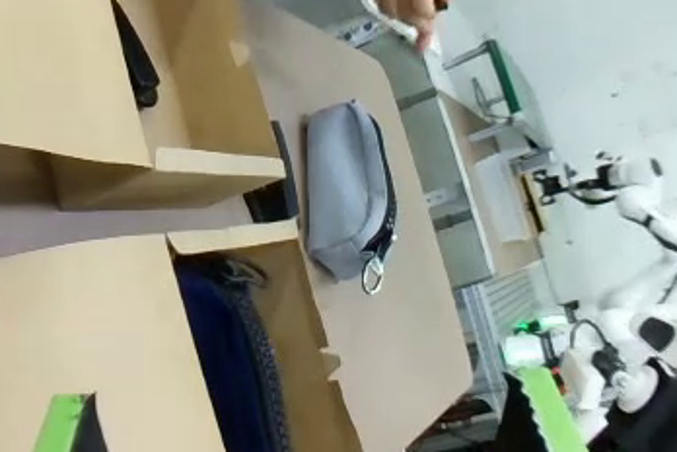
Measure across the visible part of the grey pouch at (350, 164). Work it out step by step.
Actual size: about 20.9 cm
Edges: (349, 102), (353, 277)
Apparent size = sqrt((353 - 349)^2 + (277 - 102)^2) = 175 px
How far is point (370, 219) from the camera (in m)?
0.762
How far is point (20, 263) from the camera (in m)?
0.334
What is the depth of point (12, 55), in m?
0.327
